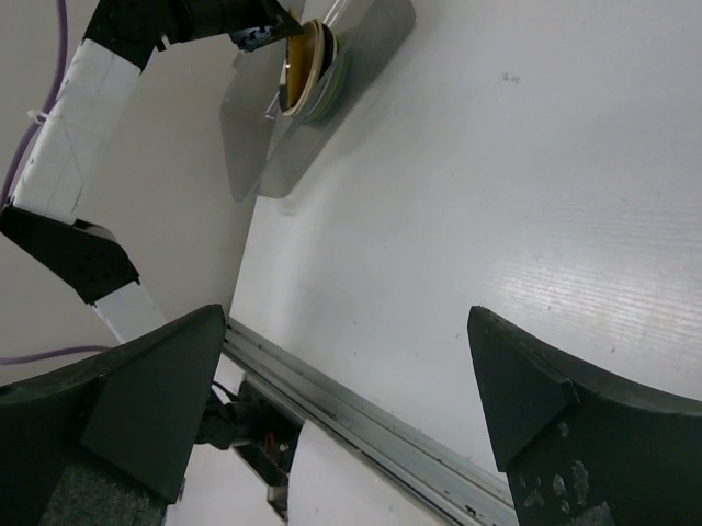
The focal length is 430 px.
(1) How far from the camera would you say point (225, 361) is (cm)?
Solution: ~82.7 cm
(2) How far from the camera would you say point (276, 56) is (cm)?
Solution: ~84.9 cm
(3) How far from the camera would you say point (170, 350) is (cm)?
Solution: ~10.9 cm
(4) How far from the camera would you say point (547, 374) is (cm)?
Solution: ~8.6 cm
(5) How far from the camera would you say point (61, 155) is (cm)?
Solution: ~42.1 cm
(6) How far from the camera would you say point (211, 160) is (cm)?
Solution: ~87.1 cm
